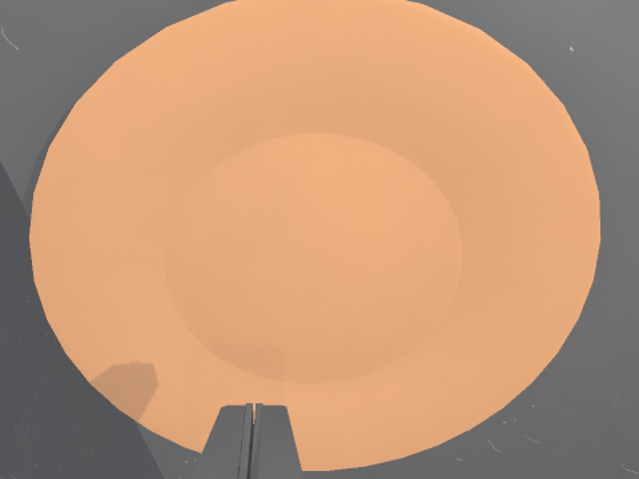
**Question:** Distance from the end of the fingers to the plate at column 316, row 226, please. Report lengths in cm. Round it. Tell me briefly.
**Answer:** Distance is 10 cm.

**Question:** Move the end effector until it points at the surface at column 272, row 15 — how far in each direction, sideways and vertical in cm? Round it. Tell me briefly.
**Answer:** Jog 1 cm to the right and 10 cm up.

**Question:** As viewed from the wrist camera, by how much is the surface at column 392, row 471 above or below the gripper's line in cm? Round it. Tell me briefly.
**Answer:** It's 17 cm down.

